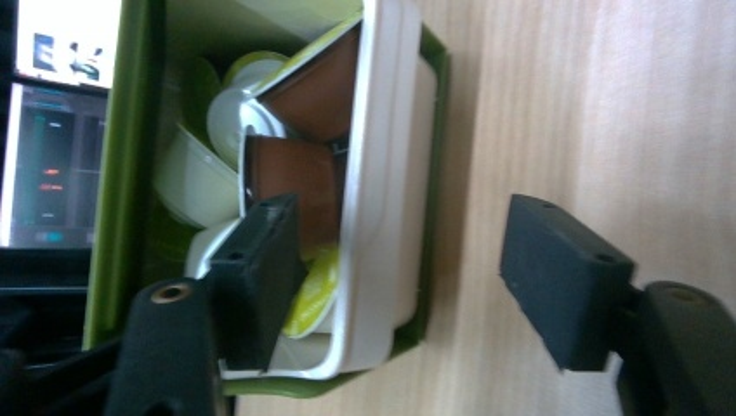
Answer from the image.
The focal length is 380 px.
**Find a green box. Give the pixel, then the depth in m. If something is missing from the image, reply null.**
(129,174), 0.121m

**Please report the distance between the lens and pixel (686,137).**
About 0.095m.

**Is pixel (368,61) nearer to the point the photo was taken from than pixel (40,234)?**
Yes.

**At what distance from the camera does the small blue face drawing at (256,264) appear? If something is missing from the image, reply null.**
null

